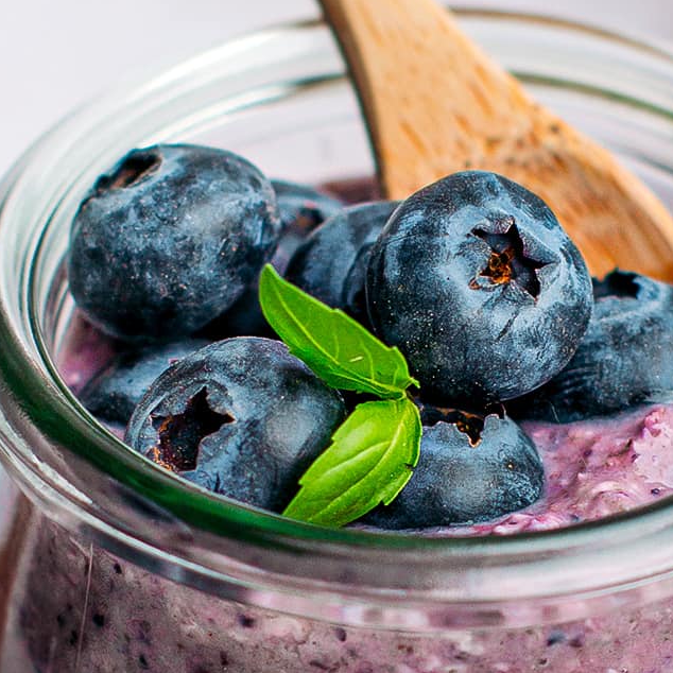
distance between the jar rim at <419, 558> and the green basil sprig at <367, 426> (centimetres) ... 1
